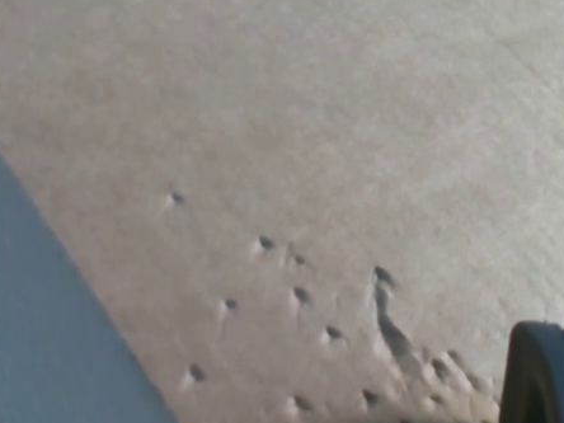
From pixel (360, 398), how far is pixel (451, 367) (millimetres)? 17 mm
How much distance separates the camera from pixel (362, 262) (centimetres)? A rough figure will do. 14 cm
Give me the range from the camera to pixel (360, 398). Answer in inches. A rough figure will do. 5 in
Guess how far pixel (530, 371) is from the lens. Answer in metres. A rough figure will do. 0.10 m
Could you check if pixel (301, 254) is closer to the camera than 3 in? no
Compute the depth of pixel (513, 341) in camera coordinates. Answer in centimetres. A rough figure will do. 11 cm
